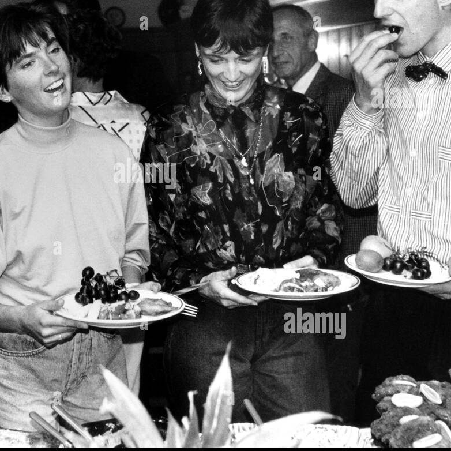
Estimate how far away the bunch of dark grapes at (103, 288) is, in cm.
236.7
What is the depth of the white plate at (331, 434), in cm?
216.0
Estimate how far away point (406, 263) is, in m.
2.383
